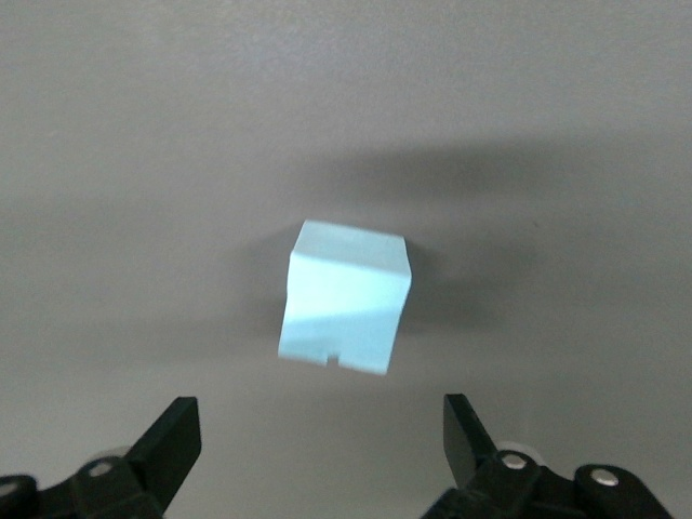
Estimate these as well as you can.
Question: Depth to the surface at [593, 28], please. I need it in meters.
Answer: 0.210 m

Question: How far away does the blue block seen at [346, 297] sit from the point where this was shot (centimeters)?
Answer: 20.7 cm

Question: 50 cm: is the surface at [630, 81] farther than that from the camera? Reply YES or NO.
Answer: NO

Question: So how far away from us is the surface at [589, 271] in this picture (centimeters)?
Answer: 26.1 cm

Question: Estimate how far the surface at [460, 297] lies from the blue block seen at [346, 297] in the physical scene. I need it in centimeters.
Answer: 9.7 cm

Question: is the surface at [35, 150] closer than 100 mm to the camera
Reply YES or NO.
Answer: NO

